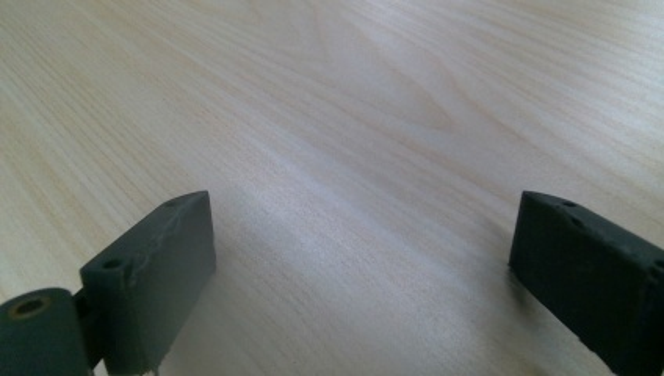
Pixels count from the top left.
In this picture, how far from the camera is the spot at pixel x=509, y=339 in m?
About 0.094 metres.
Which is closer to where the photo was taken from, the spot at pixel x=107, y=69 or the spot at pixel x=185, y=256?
The spot at pixel x=185, y=256.
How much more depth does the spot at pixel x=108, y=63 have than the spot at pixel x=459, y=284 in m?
About 0.043 metres.
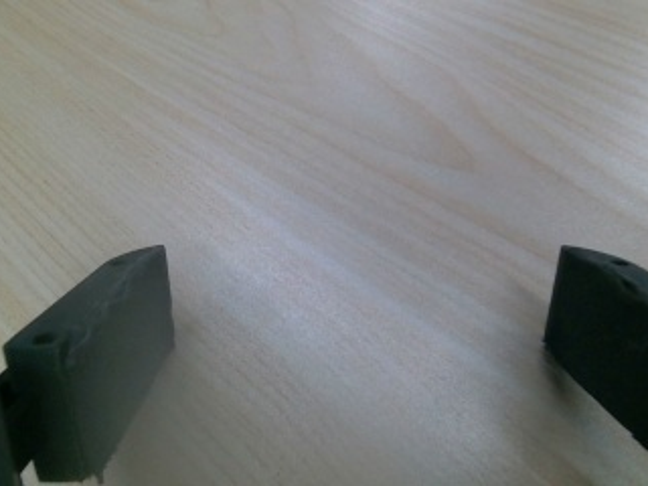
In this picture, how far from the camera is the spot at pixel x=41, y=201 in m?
About 0.121 metres.
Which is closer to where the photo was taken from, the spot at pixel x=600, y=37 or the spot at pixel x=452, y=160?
The spot at pixel x=452, y=160.
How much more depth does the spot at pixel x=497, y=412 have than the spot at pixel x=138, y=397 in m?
About 0.022 metres.
